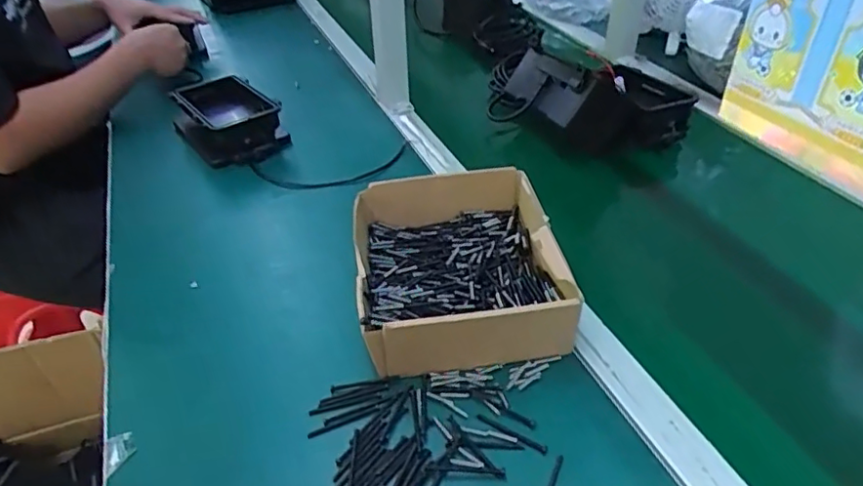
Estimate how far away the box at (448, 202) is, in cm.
58.8
